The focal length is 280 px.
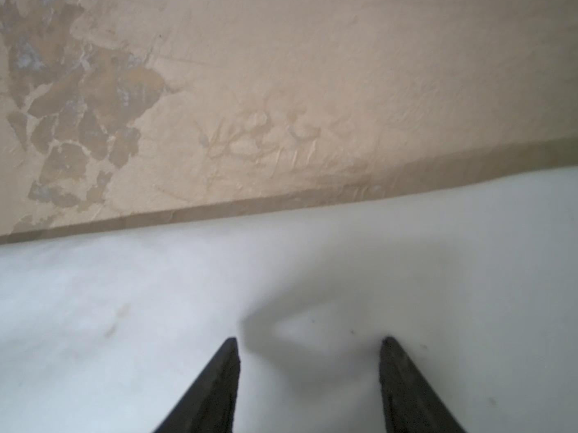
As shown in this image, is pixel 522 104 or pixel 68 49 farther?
pixel 68 49

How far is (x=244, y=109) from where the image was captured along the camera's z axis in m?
0.119

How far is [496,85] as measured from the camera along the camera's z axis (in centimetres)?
9.1

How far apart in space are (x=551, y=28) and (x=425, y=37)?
1.61 inches

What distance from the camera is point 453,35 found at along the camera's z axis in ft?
0.313

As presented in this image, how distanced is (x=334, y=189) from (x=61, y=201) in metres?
0.135

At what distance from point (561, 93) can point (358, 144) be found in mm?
69

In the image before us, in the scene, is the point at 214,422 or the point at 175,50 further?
the point at 175,50

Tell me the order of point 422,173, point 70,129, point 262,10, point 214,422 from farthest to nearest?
point 70,129
point 262,10
point 422,173
point 214,422

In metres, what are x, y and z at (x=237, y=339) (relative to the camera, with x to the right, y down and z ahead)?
(-0.019, 0.043, 0.108)

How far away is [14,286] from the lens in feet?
0.466

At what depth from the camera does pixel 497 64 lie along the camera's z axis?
0.298ft

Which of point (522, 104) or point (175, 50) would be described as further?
point (175, 50)

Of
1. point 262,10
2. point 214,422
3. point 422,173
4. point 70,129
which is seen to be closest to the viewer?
point 214,422

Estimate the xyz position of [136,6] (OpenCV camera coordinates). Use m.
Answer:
(-0.075, -0.098, 0.140)

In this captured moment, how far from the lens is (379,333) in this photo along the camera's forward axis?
95mm

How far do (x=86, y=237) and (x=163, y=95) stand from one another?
72 millimetres

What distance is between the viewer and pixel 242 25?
0.399ft

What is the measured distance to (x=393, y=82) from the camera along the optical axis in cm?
10.1

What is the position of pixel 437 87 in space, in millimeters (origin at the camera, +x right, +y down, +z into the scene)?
(55, -45, 96)

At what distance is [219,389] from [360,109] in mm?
98

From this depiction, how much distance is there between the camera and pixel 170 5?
13.4 centimetres

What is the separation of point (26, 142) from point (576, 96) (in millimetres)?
244
